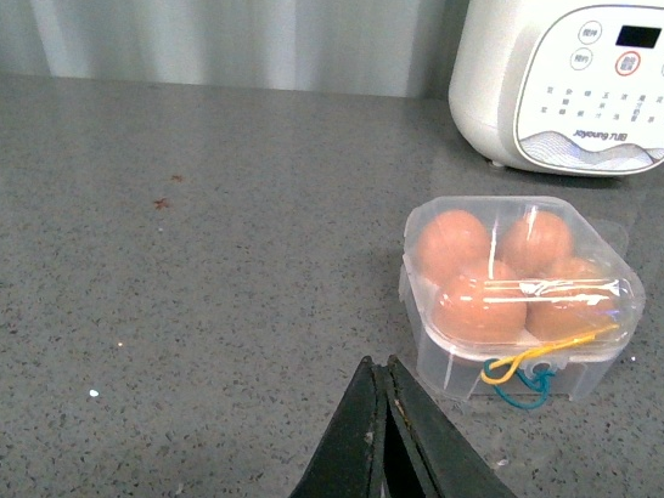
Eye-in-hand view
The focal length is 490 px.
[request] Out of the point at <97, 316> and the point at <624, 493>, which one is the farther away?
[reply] The point at <97, 316>
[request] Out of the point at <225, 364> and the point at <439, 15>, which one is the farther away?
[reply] The point at <439, 15>
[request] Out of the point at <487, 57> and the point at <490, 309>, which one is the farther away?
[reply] The point at <487, 57>
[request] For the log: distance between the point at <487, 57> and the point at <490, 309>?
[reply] 311 mm
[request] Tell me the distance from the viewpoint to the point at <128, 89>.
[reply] 655 mm
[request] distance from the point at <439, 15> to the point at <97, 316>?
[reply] 556 mm
